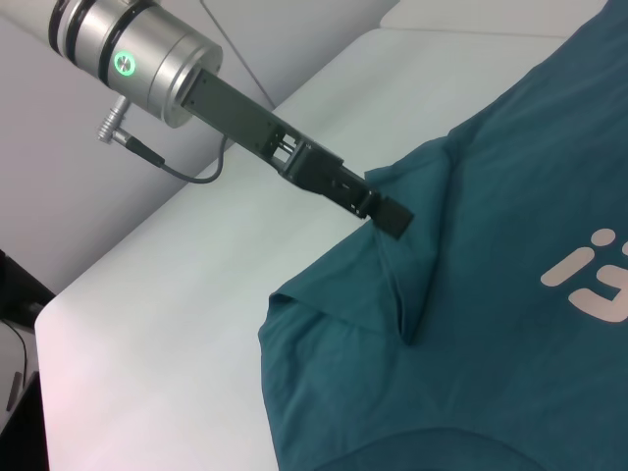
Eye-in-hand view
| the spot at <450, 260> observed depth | 0.415 m |
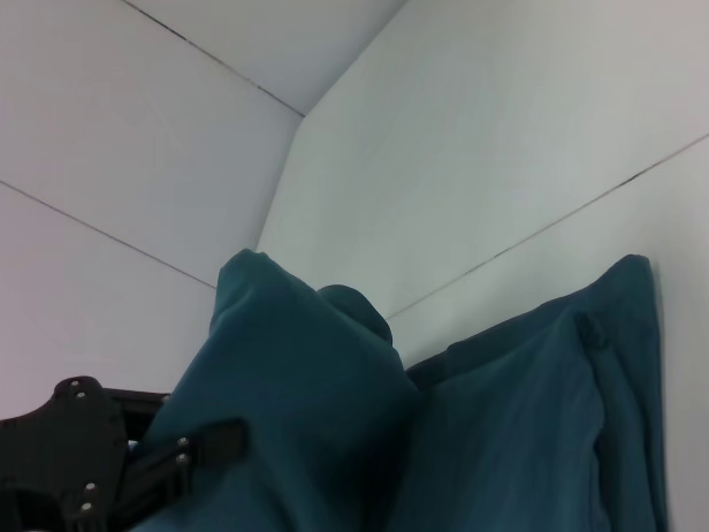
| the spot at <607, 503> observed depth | 0.305 m |
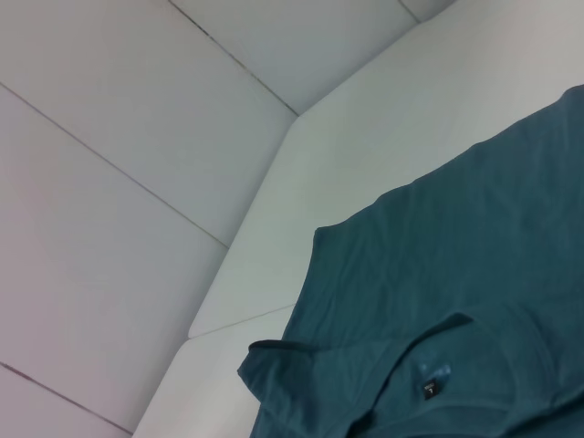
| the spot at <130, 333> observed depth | 0.976 m |
